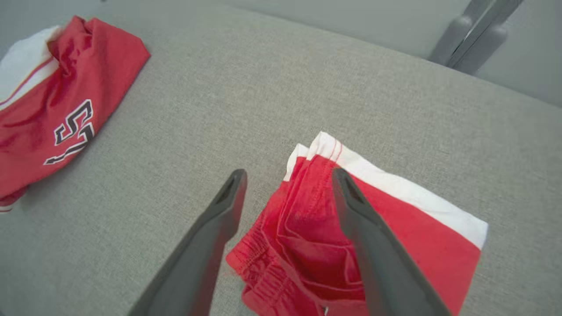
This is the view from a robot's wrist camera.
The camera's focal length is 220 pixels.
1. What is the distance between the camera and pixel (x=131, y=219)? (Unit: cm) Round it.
22 centimetres.
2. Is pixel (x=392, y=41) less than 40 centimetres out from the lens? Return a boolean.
False
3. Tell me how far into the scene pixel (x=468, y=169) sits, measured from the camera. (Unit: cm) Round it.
20 centimetres.
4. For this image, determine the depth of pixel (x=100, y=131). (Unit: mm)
257 millimetres.
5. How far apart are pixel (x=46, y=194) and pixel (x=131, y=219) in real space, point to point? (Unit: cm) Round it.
13 centimetres.
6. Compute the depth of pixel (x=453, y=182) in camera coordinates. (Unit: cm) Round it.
19 centimetres.
